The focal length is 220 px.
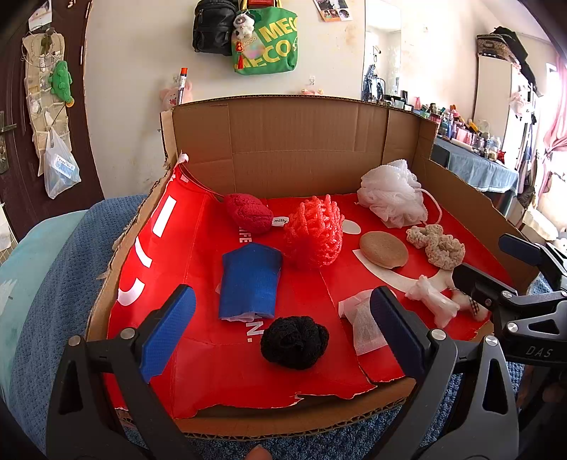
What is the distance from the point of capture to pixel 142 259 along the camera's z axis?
13.6 cm

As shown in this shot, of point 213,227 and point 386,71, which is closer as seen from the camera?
point 213,227

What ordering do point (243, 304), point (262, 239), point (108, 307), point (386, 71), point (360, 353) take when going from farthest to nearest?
point (386, 71)
point (262, 239)
point (243, 304)
point (360, 353)
point (108, 307)

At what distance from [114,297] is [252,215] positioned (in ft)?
0.49

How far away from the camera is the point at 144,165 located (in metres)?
1.10

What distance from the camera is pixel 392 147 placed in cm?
27.4

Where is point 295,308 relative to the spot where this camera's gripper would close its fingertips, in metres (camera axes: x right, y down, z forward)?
(0.011, 0.027, 0.023)

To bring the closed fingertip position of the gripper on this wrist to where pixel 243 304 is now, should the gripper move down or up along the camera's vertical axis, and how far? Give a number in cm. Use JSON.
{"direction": "down", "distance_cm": 1.9}

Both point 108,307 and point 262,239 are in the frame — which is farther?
point 262,239

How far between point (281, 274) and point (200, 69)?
117.9 centimetres

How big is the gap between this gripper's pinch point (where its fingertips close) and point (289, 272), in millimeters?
53

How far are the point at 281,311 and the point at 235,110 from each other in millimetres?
210

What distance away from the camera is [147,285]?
13.0 centimetres

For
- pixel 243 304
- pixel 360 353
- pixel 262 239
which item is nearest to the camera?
pixel 360 353

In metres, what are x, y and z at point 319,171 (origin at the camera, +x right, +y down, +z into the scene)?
(0.051, -0.072, 0.281)

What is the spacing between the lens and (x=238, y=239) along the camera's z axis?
219 mm

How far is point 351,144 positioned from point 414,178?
0.10 meters

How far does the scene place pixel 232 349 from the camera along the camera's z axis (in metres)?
0.12

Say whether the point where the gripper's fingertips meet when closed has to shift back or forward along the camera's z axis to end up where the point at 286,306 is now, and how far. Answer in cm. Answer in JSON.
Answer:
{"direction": "forward", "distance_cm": 2.5}

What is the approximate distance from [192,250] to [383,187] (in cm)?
21.4

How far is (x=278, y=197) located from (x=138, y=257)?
0.20 meters

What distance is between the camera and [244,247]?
7.47 inches

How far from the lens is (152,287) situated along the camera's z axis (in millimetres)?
132

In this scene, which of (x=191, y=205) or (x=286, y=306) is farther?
(x=191, y=205)

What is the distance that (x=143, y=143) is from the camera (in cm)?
102.4

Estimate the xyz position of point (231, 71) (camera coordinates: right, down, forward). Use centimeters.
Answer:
(-25.9, -80.7, 91.6)

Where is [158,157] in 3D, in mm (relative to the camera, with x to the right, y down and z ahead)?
(-720, -402, 1094)
